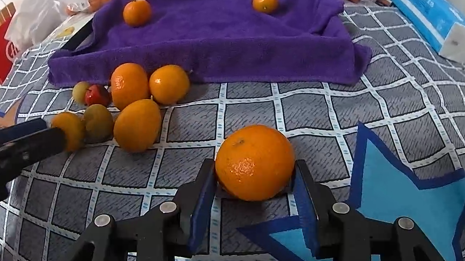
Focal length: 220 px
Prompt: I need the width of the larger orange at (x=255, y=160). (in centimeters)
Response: About 4.0 centimeters.

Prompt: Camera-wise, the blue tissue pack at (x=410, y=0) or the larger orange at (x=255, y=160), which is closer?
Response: That would be the larger orange.

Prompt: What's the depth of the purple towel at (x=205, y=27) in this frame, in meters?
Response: Looks like 0.251 meters.

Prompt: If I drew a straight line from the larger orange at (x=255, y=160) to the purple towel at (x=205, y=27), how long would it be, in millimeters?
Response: I'd say 201 millimeters.

